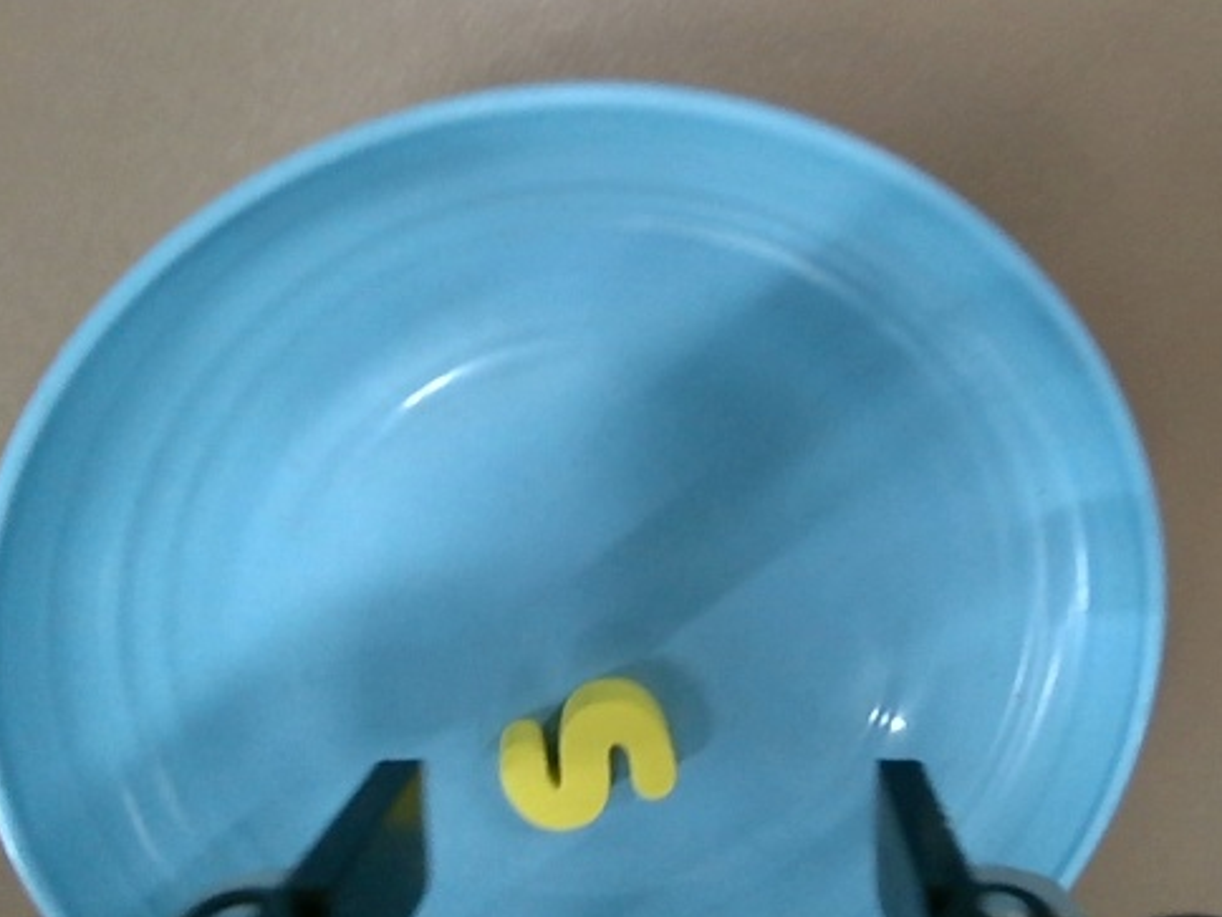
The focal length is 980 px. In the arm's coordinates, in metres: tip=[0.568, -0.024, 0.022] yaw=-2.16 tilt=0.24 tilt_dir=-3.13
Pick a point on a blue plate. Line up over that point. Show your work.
Blue plate: pixel (533, 392)
Spot straight below the gripper: (643, 738)
Gap right in the picture ≈ -0.016 m
Gap up in the picture ≈ 0.065 m
Picture right, in the arm's axes = (cos(yaw), sin(yaw)) = (cos(-2.16), sin(-2.16)) = (-0.556, -0.831)
Picture up, in the arm's axes = (-sin(yaw), cos(yaw)) = (0.831, -0.556)
Move = gap right * picture right + gap up * picture up = -0.016 * (-0.556, -0.831) + 0.065 * (0.831, -0.556) = (0.063, -0.023) m
Goal = tip + move = (0.568, -0.024) + (0.063, -0.023) = (0.631, -0.047) m
Length of the move = sqrt(0.063^2 + (-0.023)^2) = 0.067 m
Lined up before the move (within 0.02 m)? 0.067 >= 0.02, so no
